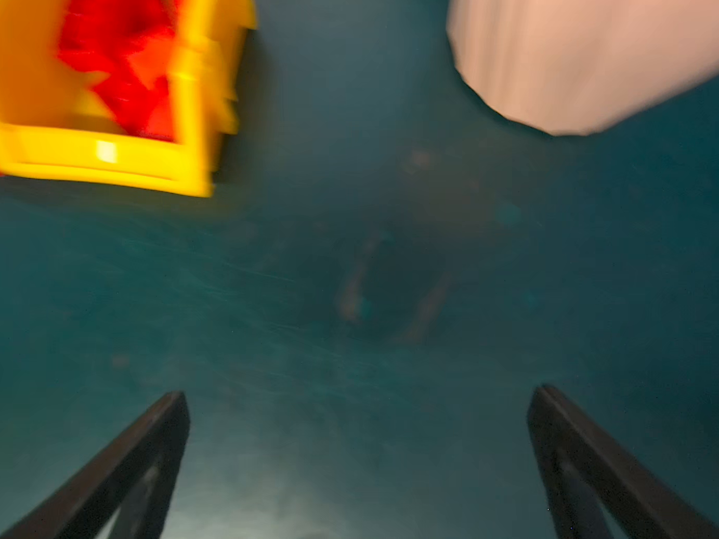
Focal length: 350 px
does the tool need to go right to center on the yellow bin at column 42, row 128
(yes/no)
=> no
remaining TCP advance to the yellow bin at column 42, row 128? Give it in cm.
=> 13.4 centimeters
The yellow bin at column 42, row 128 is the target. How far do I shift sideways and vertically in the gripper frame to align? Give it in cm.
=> 17.5 centimeters to the left and 4.5 centimeters up
